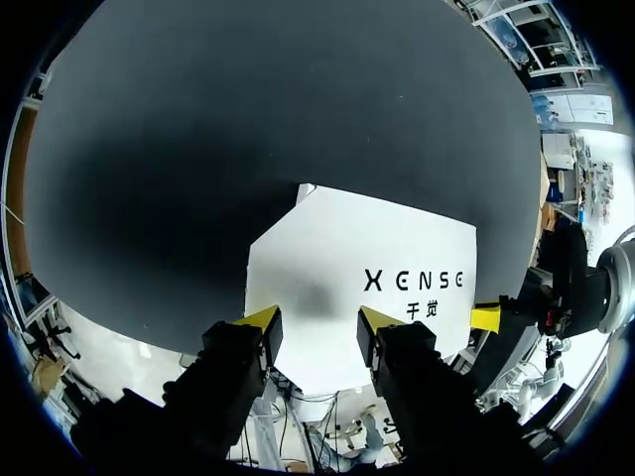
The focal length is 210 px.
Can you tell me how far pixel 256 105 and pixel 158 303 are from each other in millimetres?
214

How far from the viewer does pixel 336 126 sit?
173 millimetres

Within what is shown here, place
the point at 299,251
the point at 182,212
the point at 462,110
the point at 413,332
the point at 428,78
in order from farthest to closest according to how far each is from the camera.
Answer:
the point at 462,110 → the point at 428,78 → the point at 182,212 → the point at 299,251 → the point at 413,332

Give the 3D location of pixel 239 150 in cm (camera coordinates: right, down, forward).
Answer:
(-6.6, -6.9, 15.6)

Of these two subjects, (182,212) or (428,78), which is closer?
(182,212)

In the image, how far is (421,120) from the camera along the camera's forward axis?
0.193 metres

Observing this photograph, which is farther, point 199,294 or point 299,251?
point 199,294

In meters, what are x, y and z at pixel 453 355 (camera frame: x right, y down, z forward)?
(1.020, 0.932, 1.145)

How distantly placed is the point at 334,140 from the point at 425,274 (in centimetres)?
14.3

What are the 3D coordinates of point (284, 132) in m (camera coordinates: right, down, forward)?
(-0.030, -0.086, 0.163)

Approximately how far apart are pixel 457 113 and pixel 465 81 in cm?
8.5

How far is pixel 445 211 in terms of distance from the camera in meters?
0.224

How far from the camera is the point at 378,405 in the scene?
1483mm

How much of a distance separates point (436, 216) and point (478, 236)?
160mm

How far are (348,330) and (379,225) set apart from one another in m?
0.079

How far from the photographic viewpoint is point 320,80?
0.160 m

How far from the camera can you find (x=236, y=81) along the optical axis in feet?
0.463

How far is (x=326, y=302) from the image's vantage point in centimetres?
13.3

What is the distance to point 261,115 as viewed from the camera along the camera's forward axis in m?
0.154

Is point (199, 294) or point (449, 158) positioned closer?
point (199, 294)

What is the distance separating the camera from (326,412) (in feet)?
2.746

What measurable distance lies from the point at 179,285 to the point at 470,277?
1.008 ft

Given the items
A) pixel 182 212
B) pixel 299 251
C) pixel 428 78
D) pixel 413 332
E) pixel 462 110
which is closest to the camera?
pixel 413 332
